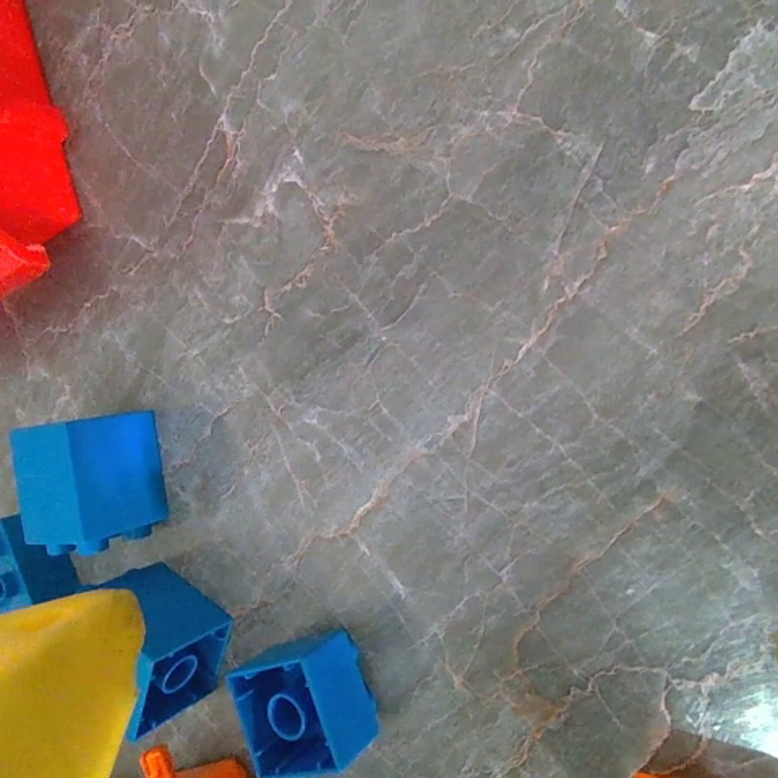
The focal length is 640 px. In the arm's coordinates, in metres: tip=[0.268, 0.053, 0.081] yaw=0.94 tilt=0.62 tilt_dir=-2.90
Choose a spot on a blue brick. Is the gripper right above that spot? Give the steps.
Blue brick: at (303, 704)
Spot straight below the gripper: (597, 512)
Offset right in the picture ≈ -0.073 m
Offset up in the picture ≈ -0.057 m
Picture right, in the arm's axes = (cos(yaw), sin(yaw)) = (cos(0.94), sin(0.94)) = (0.590, 0.808)
Picture up, in the arm's axes = (-sin(yaw), cos(yaw)) = (-0.808, 0.590)
Move = offset right × picture right + offset up × picture up = -0.073 × (0.590, 0.808) + (-0.057) × (-0.808, 0.590) = (0.003, -0.093) m
New position = tip + move = (0.268, 0.053) + (0.003, -0.093) = (0.271, -0.040) m
Length of the move = √(0.003² + (-0.093)²) = 0.093 m
Lined up (within 0.02 m)? 0.093 ≥ 0.02, so no
